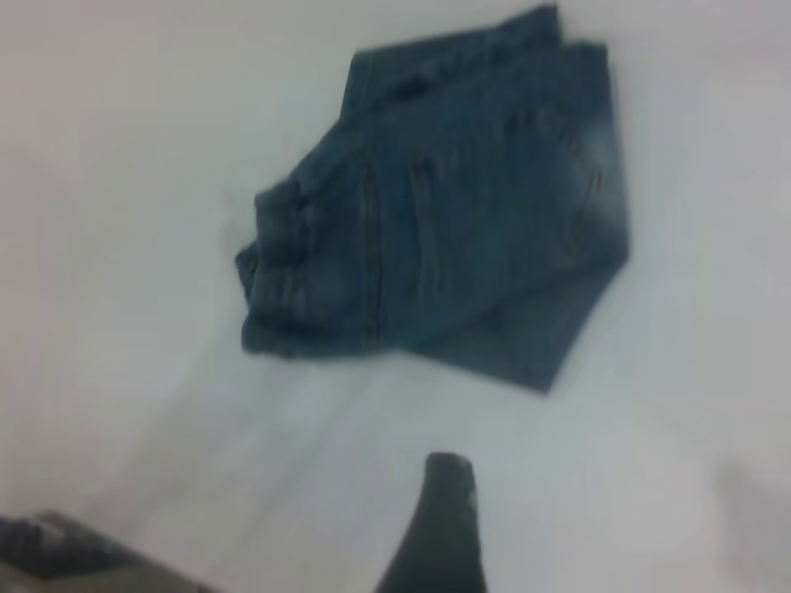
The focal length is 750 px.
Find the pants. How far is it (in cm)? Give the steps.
Position in the image: (457, 211)
Endpoints: (296, 166), (625, 208)
Apparent size = √((625 − 296)² + (208 − 166)²) = 332 px
True size ≈ 26.9 cm
Distance from the camera = focal length × true size ÷ apparent size = 750 × 26.9 ÷ 332 = 60.8 cm
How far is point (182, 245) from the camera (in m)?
0.69
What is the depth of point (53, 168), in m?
0.78
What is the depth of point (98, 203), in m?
0.74
